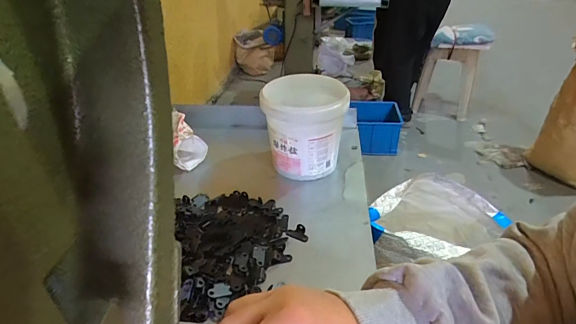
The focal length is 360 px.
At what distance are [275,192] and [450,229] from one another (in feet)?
2.171

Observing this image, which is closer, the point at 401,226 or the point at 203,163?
the point at 203,163

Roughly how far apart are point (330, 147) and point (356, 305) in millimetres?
291

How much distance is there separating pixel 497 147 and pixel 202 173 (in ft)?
6.491

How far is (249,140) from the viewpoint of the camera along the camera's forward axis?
65.9 cm

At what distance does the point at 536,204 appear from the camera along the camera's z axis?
1694mm

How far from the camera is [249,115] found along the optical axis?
2.181 feet

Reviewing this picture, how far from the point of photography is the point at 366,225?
17.86 inches

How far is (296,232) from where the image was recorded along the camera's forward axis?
17.55 inches

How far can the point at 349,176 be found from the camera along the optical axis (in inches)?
21.37

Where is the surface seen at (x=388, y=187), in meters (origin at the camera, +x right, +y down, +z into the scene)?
(0.566, 0.142, 2.042)

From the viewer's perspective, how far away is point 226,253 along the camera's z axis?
410mm

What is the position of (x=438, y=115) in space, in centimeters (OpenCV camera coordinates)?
(104.5, -32.3, 251.0)

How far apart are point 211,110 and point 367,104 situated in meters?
1.507

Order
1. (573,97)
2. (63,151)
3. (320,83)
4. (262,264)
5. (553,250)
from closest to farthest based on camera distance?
(63,151) → (553,250) → (262,264) → (320,83) → (573,97)

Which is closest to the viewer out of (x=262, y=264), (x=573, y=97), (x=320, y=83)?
(x=262, y=264)

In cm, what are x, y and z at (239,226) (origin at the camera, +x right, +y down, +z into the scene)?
(-6.0, 8.0, 44.9)

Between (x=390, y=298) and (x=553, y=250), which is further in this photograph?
(x=553, y=250)

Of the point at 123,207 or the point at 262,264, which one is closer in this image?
the point at 123,207

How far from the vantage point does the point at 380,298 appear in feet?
0.869

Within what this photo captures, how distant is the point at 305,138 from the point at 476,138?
6.691ft

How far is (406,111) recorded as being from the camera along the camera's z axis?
2.426 m

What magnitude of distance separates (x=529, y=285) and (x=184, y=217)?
1.212 feet
